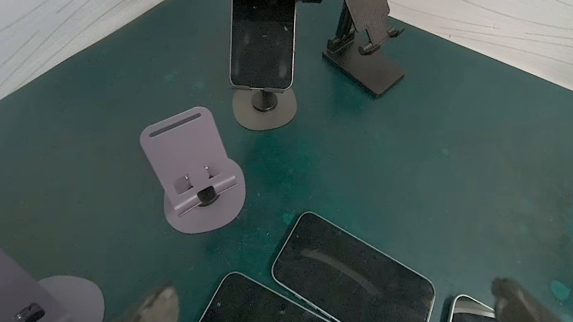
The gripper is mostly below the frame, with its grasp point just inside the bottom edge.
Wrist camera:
Prompt: The phone @ (263, 37): how far in front of the fingers, along the direction the hand points, in m? No need to be exact. Digits only.
Response: 0.30

Prompt: In which direction and by how much should the end effector translate sideways to align with the phone @ (263, 37), in m? No need to be exact. Digits only. Positive means left.
Response: 0.08

